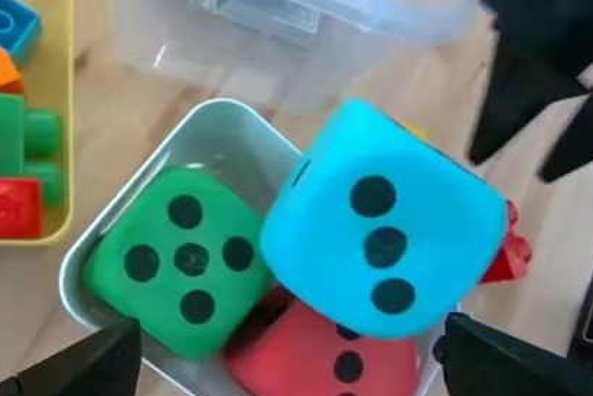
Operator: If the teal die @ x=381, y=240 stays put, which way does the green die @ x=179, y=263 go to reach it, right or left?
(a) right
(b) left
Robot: a
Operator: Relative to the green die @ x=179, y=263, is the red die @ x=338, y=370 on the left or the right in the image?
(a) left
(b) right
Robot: b
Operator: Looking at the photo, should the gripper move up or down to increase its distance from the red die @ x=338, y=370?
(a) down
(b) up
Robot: b
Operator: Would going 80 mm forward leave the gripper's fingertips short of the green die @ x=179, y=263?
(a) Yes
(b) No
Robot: a
